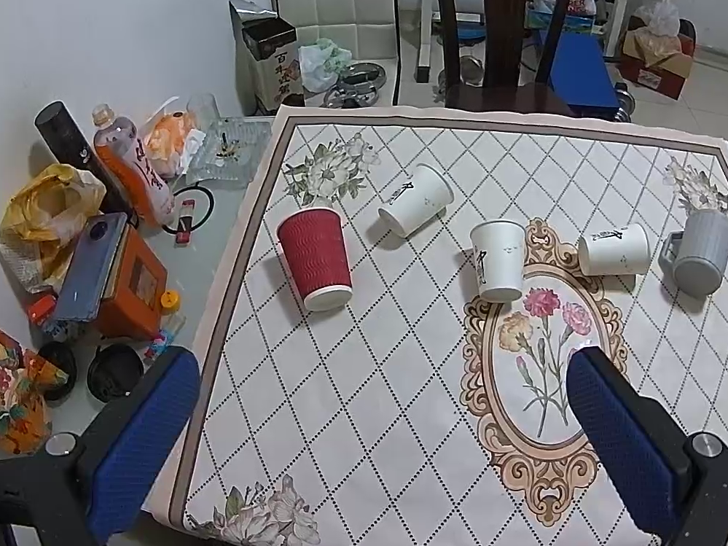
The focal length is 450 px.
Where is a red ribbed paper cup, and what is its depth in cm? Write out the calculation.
Location: (315, 258)
Endpoints: (305, 208), (324, 312)
Apparent span = sqrt((324 - 305)^2 + (312 - 208)^2) = 106 px
Physical span: about 13.0 cm
Depth = focal length * physical span / apparent span = 450 * 13.0 / 106 = 55.2 cm
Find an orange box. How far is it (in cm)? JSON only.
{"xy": [138, 291], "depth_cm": 51.8}
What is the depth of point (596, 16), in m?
2.018
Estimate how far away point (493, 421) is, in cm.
45.9
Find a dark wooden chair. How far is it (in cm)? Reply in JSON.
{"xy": [505, 9], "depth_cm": 118.5}
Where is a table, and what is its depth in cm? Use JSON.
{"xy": [377, 453], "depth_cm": 44.7}
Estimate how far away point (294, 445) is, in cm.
45.5
